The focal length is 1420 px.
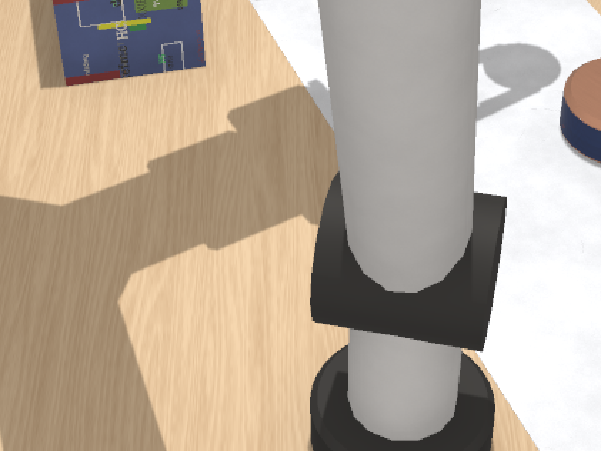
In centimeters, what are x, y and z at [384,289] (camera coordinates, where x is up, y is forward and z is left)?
(-2.9, 65.7, -3.9)

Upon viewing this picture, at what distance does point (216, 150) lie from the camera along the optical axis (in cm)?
96.0

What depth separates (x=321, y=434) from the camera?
75.0 cm

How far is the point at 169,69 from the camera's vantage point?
3.347 feet

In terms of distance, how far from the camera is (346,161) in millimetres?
576

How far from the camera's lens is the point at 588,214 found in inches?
35.86

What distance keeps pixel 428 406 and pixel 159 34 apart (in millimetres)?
390

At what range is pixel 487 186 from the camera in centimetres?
93.1

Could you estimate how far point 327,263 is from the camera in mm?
660

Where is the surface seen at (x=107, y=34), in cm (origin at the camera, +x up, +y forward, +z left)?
(13.3, 98.8, 13.5)

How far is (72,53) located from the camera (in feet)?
3.256

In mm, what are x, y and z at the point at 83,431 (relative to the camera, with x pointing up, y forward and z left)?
(-115, 793, 121)

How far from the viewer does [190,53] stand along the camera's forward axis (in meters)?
1.015
